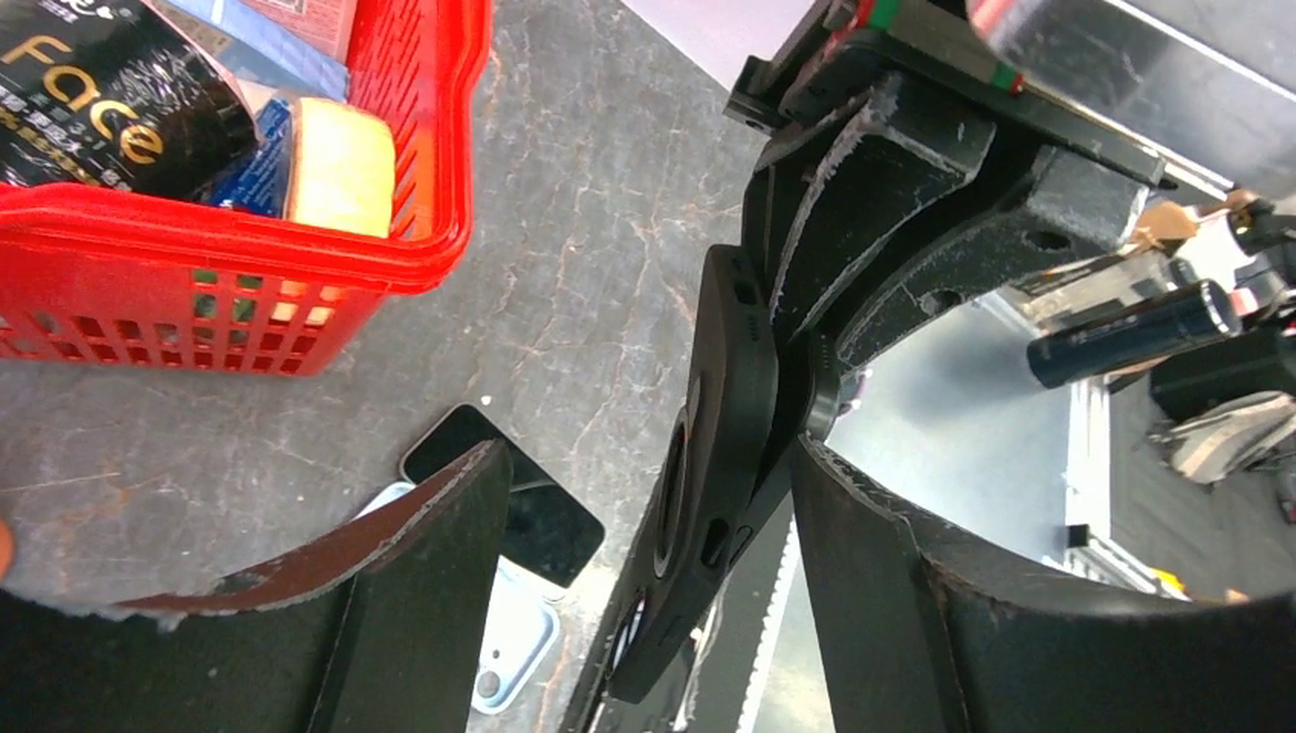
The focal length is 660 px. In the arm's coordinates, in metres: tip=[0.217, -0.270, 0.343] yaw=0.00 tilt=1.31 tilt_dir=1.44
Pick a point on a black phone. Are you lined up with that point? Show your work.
Black phone: pixel (550, 530)
Going straight down, the gripper lands at: (414, 576)
Offset right in the picture ≈ 0.088 m
Offset up in the picture ≈ 0.035 m
Picture right, in the arm's axes = (cos(yaw), sin(yaw)) = (cos(0.00), sin(0.00)) = (1.000, 0.000)
Picture up, in the arm's axes = (-sin(yaw), cos(yaw)) = (0.000, 1.000)
Move = offset right × picture right + offset up × picture up = 0.088 × (1.000, 0.000) + 0.035 × (0.000, 1.000) = (0.088, 0.035) m
New position = tip + move = (0.217, -0.270) + (0.088, 0.035) = (0.305, -0.235) m
Length of the move = √(0.088² + 0.035²) = 0.095 m
Lined up (within 0.02 m)? 0.095 ≥ 0.02, so no
